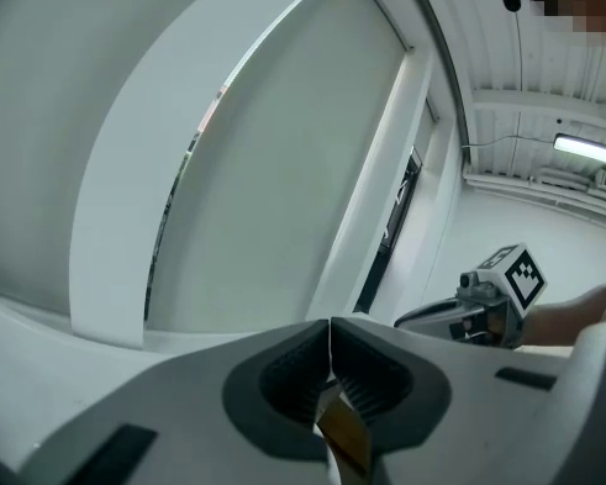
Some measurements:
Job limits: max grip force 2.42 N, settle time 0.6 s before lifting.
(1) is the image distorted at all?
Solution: Yes, there's strong wide-angle distortion that bends the straight edges.
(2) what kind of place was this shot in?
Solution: Indoors, white-walled room with a ribbed ceiling
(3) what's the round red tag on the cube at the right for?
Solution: It isn't round or red; the cube has a square black-and-white marker pattern on it.
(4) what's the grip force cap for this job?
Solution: 2.42 N
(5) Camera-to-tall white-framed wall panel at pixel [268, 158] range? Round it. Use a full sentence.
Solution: The camera depth at the tall white-framed wall panel at pixel [268, 158] is 65 centimeters.
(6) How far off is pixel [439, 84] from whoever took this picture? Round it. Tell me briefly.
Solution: The camera depth at pixel [439, 84] is 103 centimeters.
